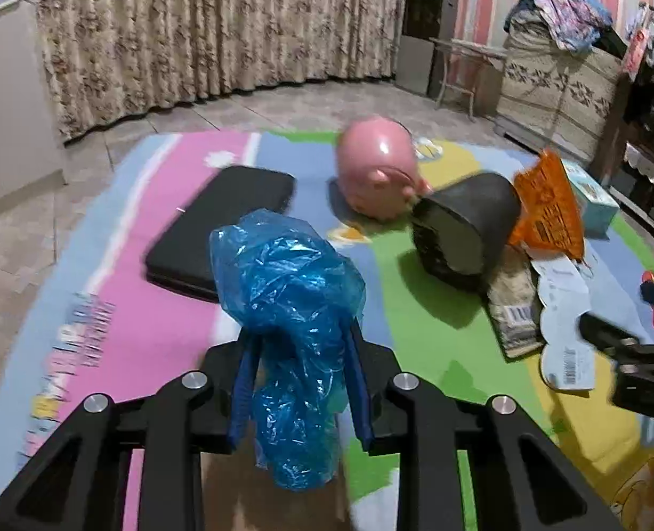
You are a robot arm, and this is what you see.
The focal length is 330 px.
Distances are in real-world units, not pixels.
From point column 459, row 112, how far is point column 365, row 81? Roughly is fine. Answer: 0.9 meters
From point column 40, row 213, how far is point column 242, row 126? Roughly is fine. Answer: 1.1 meters
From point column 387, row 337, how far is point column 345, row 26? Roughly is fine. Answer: 2.8 meters
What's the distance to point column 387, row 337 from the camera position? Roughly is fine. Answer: 0.2 meters
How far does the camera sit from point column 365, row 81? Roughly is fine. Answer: 2.6 meters
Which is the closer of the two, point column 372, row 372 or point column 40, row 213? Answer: point column 372, row 372
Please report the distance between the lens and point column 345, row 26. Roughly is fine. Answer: 2.1 meters
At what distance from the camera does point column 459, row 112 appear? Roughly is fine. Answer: 2.2 meters
